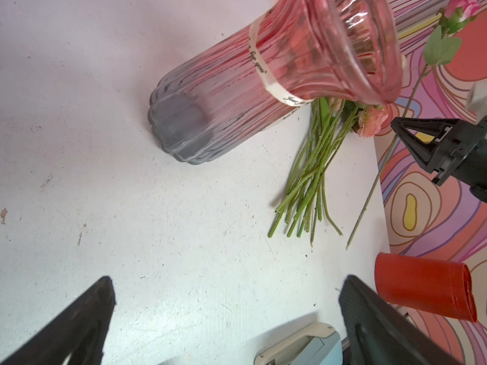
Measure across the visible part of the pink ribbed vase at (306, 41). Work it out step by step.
Real span ≈ 20.9 cm
Edges: (152, 91), (392, 14)
Span in the image = sqrt((392 - 152)^2 + (91 - 14)^2) = 252 px
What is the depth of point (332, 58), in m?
0.108
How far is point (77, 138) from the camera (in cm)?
21.9
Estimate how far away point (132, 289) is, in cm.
22.8
